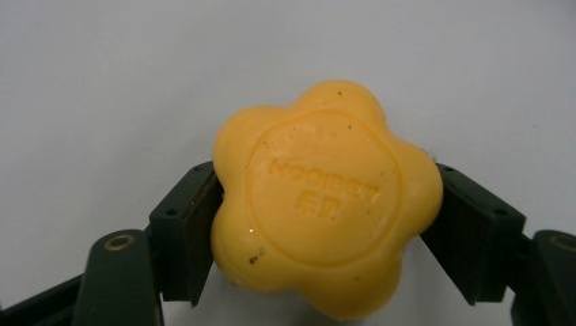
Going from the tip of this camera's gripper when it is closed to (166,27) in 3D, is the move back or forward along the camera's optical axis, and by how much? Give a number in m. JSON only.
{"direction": "forward", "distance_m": 0.022}

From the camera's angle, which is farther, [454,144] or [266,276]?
[454,144]

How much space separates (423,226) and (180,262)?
0.192 feet

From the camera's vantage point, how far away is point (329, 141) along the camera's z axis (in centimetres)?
6.9

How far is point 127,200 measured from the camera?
113 mm

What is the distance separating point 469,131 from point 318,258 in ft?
0.289

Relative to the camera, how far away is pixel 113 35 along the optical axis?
13.5 cm

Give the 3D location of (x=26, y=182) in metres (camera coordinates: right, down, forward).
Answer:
(-0.104, 0.008, 0.116)

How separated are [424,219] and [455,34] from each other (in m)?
0.100

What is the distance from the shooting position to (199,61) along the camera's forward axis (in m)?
0.129

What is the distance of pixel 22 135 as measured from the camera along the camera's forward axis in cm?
12.2

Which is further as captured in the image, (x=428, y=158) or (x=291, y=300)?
(x=291, y=300)

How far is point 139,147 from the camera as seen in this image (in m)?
0.119

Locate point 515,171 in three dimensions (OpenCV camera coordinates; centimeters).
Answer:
(8.6, 0.3, 11.1)

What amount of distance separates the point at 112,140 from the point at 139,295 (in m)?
0.089

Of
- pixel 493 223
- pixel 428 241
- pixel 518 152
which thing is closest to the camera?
pixel 493 223

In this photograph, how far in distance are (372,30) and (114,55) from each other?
11.6 cm

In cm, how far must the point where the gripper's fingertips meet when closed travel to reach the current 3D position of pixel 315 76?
4.6

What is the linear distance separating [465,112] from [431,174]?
63 millimetres

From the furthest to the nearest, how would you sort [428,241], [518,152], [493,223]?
[518,152] > [428,241] > [493,223]

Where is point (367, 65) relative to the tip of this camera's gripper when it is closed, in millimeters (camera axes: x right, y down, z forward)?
(24, -49, 12)

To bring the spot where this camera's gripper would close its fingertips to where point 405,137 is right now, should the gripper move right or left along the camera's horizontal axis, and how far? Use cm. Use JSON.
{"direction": "right", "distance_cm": 3.7}

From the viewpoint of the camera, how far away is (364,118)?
72 mm

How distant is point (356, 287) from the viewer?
0.222ft

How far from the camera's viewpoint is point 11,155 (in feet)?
0.393

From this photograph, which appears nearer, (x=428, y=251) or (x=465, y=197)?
(x=465, y=197)

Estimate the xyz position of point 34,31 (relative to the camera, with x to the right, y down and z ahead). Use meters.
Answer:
(-0.119, -0.062, 0.137)
